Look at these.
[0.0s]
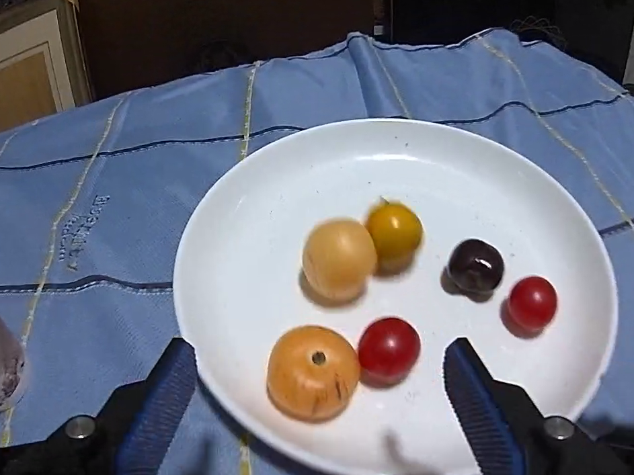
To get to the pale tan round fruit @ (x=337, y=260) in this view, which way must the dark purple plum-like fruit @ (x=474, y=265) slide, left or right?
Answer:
left
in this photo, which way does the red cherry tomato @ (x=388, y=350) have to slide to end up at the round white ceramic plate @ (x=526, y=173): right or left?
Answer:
right
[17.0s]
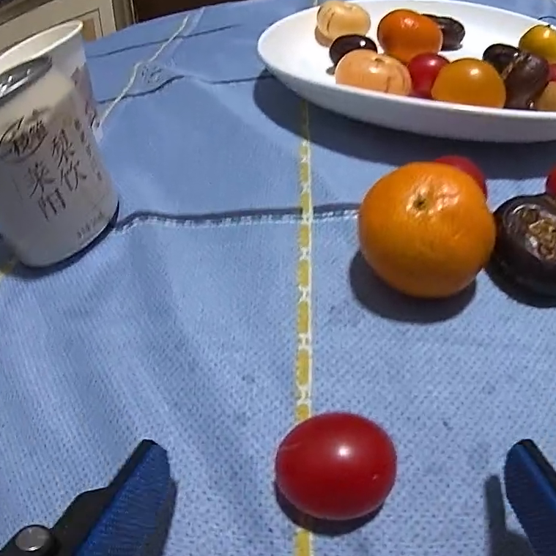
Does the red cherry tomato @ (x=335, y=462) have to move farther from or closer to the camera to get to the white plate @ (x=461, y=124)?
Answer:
farther
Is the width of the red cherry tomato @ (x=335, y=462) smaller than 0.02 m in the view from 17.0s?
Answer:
nope
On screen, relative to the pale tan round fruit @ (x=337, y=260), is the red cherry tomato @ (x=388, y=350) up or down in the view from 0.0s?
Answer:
down
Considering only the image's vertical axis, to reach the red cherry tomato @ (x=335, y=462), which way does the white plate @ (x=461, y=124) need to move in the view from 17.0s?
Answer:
down
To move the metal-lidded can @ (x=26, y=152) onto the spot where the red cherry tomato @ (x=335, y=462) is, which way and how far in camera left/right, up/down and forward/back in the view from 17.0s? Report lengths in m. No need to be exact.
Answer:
0.12 m right, 0.10 m down, 0.04 m back
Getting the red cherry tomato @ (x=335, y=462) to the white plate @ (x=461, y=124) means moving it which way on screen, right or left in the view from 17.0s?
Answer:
right
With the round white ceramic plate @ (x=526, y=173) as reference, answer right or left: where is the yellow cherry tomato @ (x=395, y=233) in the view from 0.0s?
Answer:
left
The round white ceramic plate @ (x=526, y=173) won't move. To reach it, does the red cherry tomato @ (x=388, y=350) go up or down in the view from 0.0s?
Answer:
up
